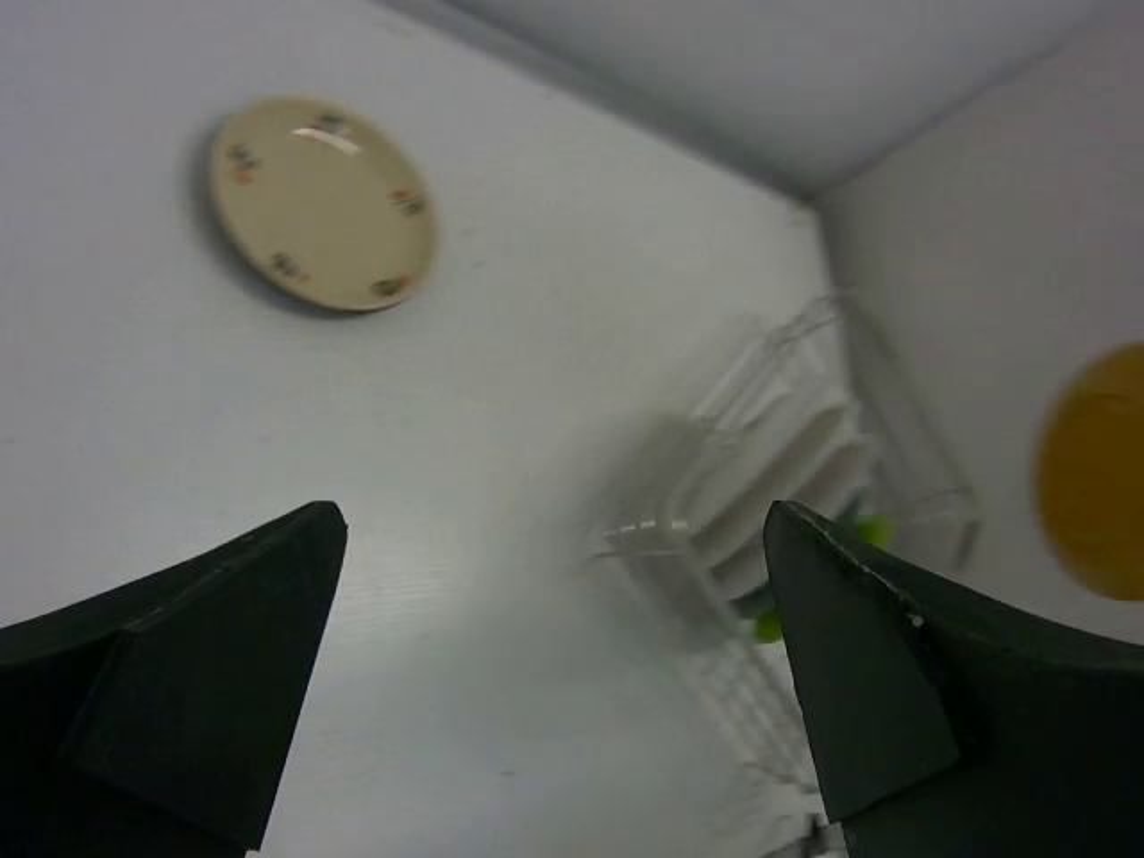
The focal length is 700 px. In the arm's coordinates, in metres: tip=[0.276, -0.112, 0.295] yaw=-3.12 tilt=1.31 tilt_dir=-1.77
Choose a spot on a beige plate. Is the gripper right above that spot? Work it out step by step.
Beige plate: at (319, 201)
Going straight down, the gripper lands at: (218, 618)
Offset right in the image ≈ 0.016 m
Offset up in the image ≈ 0.267 m
Image right, in the arm's axes = (cos(yaw), sin(yaw)) = (cos(-3.12), sin(-3.12)) = (-1.000, -0.022)
Image up, in the arm's axes = (-sin(yaw), cos(yaw)) = (0.022, -1.000)
Move = offset right × image right + offset up × image up = 0.016 × (-1.000, -0.022) + 0.267 × (0.022, -1.000) = (-0.010, -0.267) m
Goal = tip + move = (0.276, -0.112) + (-0.010, -0.267) = (0.266, -0.379) m
Length of the move = √((-0.010)² + (-0.267)²) = 0.267 m
Lined up (within 0.02 m)? 0.267 ≥ 0.02, so no
